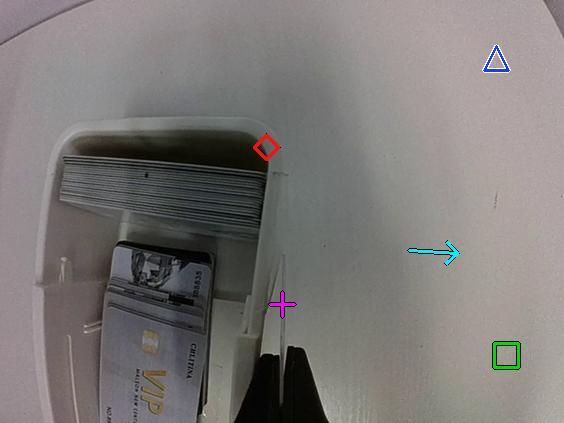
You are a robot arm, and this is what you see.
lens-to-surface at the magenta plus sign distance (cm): 14.9
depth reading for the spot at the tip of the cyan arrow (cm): 14.6
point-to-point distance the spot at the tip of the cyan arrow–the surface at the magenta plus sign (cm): 10.0
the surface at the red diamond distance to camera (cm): 10.5
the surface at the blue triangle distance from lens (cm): 15.9
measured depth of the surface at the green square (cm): 13.5
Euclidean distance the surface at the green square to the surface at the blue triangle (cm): 20.2
